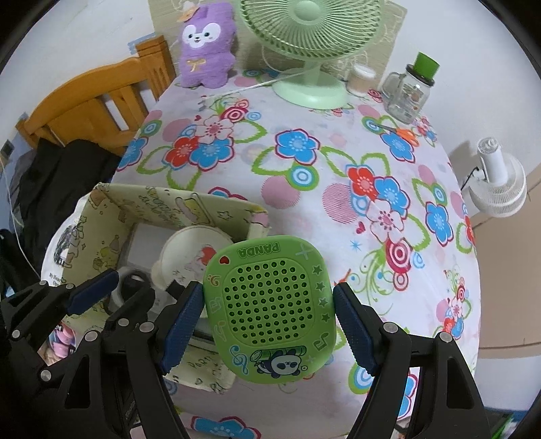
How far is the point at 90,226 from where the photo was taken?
0.168 meters

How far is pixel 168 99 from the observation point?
1.218 ft

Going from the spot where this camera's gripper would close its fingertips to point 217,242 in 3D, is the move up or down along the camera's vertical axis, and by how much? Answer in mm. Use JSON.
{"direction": "up", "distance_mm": 26}

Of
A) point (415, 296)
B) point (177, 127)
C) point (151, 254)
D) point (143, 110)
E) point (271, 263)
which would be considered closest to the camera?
point (271, 263)

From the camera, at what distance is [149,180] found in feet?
0.939

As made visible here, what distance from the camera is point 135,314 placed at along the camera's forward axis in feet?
0.349

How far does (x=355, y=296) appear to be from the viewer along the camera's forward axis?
0.096m

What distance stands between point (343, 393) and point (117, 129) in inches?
38.24

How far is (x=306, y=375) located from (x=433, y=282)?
0.895 feet

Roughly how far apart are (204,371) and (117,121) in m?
0.836

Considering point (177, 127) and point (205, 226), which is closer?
point (205, 226)

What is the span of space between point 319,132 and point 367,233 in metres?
0.197

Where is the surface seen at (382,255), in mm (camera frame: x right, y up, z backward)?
(158, -34, -256)

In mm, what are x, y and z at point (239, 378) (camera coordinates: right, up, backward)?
(-35, -173, -198)

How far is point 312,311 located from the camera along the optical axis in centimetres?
10.9

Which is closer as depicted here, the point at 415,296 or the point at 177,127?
the point at 415,296

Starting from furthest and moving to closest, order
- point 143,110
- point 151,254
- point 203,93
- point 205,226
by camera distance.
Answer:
point 143,110, point 203,93, point 151,254, point 205,226

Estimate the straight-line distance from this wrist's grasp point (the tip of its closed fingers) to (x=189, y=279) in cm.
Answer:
7.9

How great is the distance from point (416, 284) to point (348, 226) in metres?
0.139

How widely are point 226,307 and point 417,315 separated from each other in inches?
10.84

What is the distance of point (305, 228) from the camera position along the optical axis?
267mm

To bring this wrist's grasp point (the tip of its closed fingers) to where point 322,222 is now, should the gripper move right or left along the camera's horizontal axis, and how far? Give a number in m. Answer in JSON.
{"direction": "right", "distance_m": 0.070}

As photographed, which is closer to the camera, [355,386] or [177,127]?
[355,386]

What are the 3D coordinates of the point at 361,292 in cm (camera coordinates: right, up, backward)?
(11.8, -7.8, -23.8)

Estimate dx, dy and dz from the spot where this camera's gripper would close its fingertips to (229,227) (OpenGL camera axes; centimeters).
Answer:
(-3.9, 4.0, -6.8)

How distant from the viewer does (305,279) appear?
0.112 metres

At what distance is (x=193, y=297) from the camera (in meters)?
0.098
